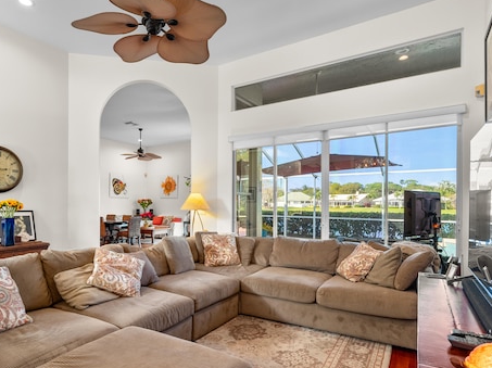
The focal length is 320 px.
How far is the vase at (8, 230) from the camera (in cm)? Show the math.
Endpoints: (8, 217), (7, 246)
Actual size: about 30.6 cm
Size in pixels = sqrt((8 - 7)^2 + (246 - 217)^2) = 29 px
Distance from the camera = focal length * actual size / size in pixels = 320 * 30.6 / 29 = 337.7 cm
